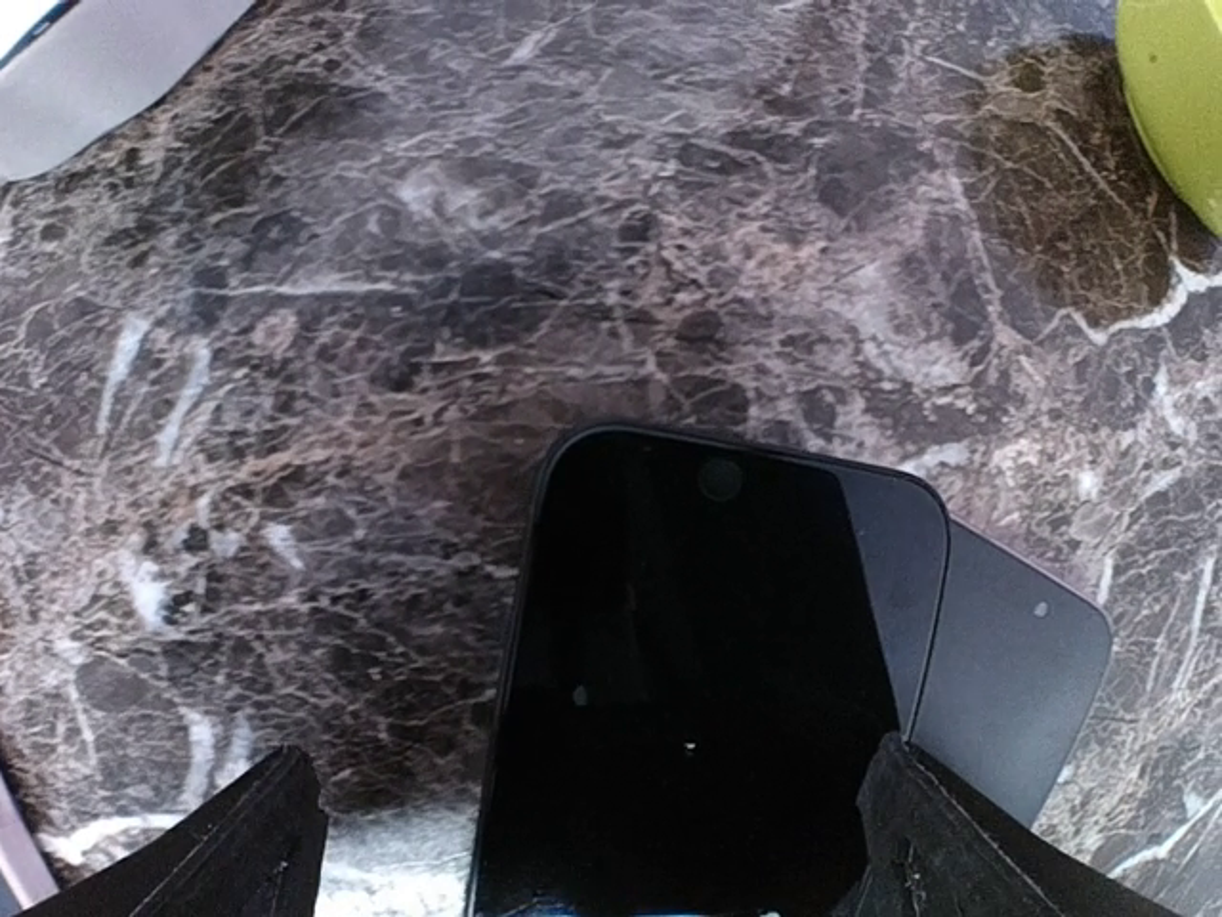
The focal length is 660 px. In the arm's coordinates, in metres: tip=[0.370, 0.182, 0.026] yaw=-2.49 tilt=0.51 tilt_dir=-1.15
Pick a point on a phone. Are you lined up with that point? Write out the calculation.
Phone: at (728, 612)
Spot straight below the gripper: (588, 768)
Gap right in the image ≈ 0.023 m
Gap up in the image ≈ 0.027 m
Image right, in the arm's axes = (cos(yaw), sin(yaw)) = (cos(-2.49), sin(-2.49)) = (-0.795, -0.606)
Image up, in the arm's axes = (-sin(yaw), cos(yaw)) = (0.606, -0.795)
Move = gap right * image right + gap up * image up = 0.023 * (-0.795, -0.606) + 0.027 * (0.606, -0.795) = (-0.002, -0.035) m
New position = tip + move = (0.370, 0.182) + (-0.002, -0.035) = (0.368, 0.147) m
Length of the move = sqrt((-0.002)^2 + (-0.035)^2) = 0.035 m
Lined up (within 0.02 m)? 0.035 >= 0.02, so no
